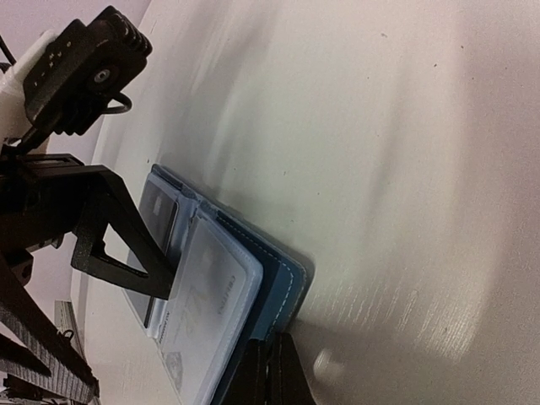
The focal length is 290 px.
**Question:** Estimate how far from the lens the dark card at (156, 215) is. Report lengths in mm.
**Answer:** Around 175 mm

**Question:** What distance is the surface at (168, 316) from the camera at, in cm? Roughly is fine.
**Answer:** Around 15 cm

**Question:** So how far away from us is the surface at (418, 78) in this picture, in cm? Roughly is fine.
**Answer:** Around 8 cm

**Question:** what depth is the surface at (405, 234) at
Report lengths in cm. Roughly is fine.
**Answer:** Around 7 cm

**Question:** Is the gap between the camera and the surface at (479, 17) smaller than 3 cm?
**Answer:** No

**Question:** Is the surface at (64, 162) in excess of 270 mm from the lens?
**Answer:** No

